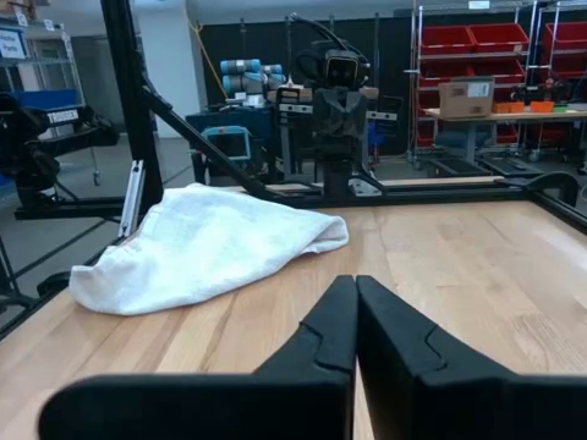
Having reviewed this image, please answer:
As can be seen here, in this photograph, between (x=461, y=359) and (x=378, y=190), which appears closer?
(x=461, y=359)

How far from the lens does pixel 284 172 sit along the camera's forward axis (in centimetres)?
315.5

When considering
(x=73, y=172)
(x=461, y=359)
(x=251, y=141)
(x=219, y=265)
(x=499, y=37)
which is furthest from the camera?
(x=73, y=172)

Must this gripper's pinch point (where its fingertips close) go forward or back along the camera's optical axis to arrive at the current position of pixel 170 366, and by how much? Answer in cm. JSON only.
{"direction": "forward", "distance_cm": 25.6}

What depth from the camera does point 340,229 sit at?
597 mm

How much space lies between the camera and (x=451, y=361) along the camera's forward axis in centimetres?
6.0

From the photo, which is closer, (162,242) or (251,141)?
(162,242)

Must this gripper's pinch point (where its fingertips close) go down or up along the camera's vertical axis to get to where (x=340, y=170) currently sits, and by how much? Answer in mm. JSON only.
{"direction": "up", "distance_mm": 113}

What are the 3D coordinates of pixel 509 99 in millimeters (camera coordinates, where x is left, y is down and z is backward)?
(-1925, -1075, -3393)

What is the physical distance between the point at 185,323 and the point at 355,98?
37.0cm

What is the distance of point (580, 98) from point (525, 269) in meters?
4.076

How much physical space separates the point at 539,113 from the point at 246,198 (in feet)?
10.563

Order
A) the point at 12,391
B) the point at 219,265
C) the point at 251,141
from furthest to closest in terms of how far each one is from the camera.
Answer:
the point at 251,141 → the point at 219,265 → the point at 12,391

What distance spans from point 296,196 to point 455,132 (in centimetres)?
302.1

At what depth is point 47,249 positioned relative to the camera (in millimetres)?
3122

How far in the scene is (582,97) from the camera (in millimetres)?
3556

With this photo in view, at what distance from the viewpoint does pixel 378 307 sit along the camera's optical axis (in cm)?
8.3

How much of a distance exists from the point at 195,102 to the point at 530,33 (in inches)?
156.70

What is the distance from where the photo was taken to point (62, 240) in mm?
3303

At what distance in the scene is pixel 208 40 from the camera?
4517 mm

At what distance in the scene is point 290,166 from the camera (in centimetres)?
311.1

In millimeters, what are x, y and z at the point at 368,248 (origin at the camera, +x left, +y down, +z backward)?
(-112, 42, -579)

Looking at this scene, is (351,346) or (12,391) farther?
(12,391)

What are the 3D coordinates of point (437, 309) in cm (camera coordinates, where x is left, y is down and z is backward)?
(-15.4, 9.6, -41.5)

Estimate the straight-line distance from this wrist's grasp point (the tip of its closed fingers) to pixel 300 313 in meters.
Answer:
0.333

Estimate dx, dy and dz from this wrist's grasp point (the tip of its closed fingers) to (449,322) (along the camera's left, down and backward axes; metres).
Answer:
(-0.142, 0.085, -0.284)
